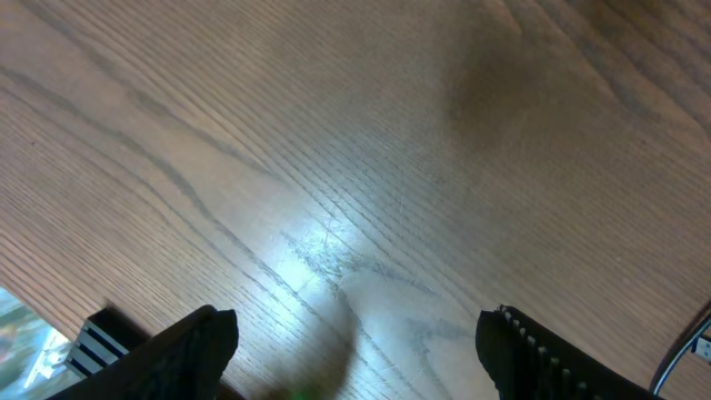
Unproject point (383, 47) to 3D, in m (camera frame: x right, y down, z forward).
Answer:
(0.018, -0.109, 0.256)

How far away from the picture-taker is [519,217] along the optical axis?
0.843 feet

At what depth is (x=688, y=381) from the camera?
0.830ft

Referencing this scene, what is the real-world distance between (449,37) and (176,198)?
252mm

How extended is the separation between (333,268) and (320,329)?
56 millimetres

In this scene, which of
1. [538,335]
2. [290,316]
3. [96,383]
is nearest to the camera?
[96,383]

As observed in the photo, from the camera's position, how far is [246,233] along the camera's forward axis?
30.0cm

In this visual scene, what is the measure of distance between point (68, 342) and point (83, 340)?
0.06 metres

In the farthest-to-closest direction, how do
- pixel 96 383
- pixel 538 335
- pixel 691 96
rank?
pixel 691 96
pixel 538 335
pixel 96 383

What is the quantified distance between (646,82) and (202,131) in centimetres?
31.8

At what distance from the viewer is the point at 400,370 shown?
0.962 ft

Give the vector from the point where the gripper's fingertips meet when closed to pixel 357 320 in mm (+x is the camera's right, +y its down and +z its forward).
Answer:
(0, 64, 198)

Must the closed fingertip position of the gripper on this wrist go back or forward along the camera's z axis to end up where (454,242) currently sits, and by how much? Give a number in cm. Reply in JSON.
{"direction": "forward", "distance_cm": 17.3}

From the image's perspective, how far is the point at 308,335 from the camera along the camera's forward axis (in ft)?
1.00

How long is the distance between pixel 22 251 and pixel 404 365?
1.239 ft

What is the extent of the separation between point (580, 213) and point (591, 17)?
0.13 meters

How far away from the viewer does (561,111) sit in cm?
24.1

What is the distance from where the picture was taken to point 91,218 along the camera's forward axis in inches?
12.85

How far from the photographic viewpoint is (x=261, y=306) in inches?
12.11

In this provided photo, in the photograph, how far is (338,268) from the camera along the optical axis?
0.29 m

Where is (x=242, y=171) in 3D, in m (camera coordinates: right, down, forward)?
(-0.093, -0.023, 0.291)

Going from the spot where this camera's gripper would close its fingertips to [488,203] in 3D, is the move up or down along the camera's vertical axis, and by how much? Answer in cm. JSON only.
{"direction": "up", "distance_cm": 3.1}

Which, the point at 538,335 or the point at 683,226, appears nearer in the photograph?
the point at 538,335

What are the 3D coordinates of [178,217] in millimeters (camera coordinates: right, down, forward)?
(-155, 14, 309)

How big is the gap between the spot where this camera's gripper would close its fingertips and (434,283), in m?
0.19

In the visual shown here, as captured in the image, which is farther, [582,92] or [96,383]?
[582,92]
